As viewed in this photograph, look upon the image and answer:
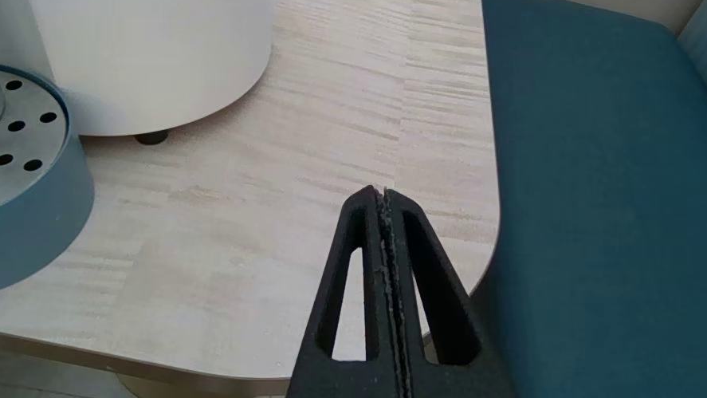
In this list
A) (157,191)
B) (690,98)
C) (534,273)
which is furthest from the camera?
(690,98)

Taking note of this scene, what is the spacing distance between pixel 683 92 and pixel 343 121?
0.923 metres

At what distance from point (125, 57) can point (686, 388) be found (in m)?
0.666

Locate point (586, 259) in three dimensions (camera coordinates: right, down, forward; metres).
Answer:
(0.315, 0.083, 0.705)

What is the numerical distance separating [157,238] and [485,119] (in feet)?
0.817

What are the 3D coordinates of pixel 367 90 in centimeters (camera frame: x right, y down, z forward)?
(1.0, -8.1, 39.4)

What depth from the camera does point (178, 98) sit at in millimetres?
302

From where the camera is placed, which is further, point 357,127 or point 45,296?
point 357,127

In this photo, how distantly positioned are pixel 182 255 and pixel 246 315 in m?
0.051

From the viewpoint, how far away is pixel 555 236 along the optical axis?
2.383 feet

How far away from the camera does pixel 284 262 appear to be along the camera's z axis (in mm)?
277

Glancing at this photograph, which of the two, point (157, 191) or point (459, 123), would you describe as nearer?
point (157, 191)

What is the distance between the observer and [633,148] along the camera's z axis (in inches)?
34.63

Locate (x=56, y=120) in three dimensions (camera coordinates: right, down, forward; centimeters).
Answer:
(-15.2, -4.0, 25.7)

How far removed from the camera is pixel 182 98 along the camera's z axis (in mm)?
304

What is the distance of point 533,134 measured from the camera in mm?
877

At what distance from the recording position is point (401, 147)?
1.163 feet

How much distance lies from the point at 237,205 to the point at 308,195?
0.042 m

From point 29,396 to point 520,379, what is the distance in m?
0.878

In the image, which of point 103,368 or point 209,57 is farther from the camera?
point 209,57

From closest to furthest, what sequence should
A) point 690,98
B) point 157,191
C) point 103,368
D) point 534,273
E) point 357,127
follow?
point 103,368
point 157,191
point 357,127
point 534,273
point 690,98

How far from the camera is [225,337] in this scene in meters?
0.241

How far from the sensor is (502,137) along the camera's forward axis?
860mm
